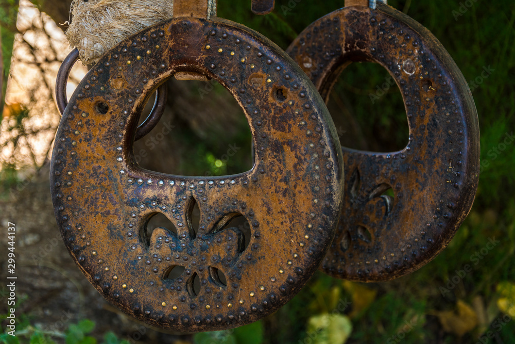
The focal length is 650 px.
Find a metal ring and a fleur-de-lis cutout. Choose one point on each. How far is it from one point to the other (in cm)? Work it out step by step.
Metal ring: at (141, 127), depth ~ 52.8 cm
Fleur-de-lis cutout: at (195, 255), depth ~ 49.2 cm
Offset across the image ~ 10.9 cm
Depth offset = 52.8 - 49.2 = 3.6 cm
Total distance = sqrt(offset across the image**2 + depth offset**2) = sqrt(10.9**2 + 3.6**2) = 11.5 cm
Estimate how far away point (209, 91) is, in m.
0.775
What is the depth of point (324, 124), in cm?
46.8
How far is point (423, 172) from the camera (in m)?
0.540
